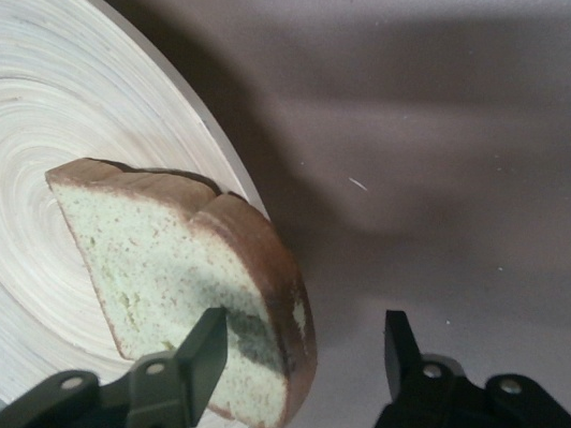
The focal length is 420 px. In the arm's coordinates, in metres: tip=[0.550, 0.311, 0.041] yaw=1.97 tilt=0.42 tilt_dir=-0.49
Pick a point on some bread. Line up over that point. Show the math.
Bread: pixel (172, 248)
Spot straight below the gripper: (308, 330)
Offset right in the image ≈ -0.056 m
Offset up in the image ≈ 0.030 m
Image right, in the arm's axes = (cos(yaw), sin(yaw)) = (cos(1.97), sin(1.97)) = (-0.389, 0.921)
Image up, in the arm's axes = (-sin(yaw), cos(yaw)) = (-0.921, -0.389)
Move = offset right · image right + offset up · image up = -0.056 · (-0.389, 0.921) + 0.030 · (-0.921, -0.389) = (-0.006, -0.063) m
New position = tip + move = (0.550, 0.311) + (-0.006, -0.063) = (0.544, 0.248) m
Distance to move = √((-0.006)² + (-0.063)²) = 0.063 m
Lined up to begin with (within 0.02 m)? 0.063 ≥ 0.02, so no
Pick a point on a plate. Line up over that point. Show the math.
Plate: pixel (81, 87)
Spot straight below the gripper: (308, 330)
Offset right in the image ≈ -0.117 m
Offset up in the image ≈ 0.087 m
Image right, in the arm's axes = (cos(yaw), sin(yaw)) = (cos(1.97), sin(1.97)) = (-0.389, 0.921)
Image up, in the arm's axes = (-sin(yaw), cos(yaw)) = (-0.921, -0.389)
Move = offset right · image right + offset up · image up = -0.117 · (-0.389, 0.921) + 0.087 · (-0.921, -0.389) = (-0.035, -0.142) m
New position = tip + move = (0.550, 0.311) + (-0.035, -0.142) = (0.515, 0.169) m
Distance to move = √((-0.035)² + (-0.142)²) = 0.146 m
Lined up to begin with (within 0.02 m)? 0.146 ≥ 0.02, so no
